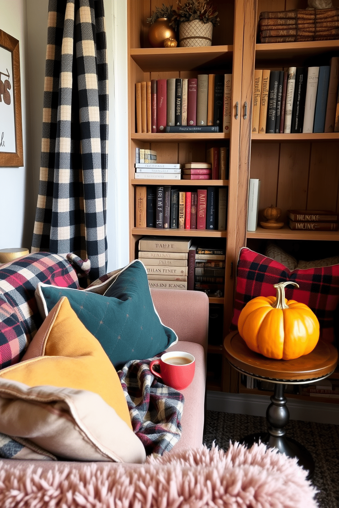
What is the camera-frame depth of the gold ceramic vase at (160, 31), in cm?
190.9
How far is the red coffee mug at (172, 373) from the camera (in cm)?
120.3
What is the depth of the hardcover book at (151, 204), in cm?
207.2
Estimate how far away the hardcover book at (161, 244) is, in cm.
203.7
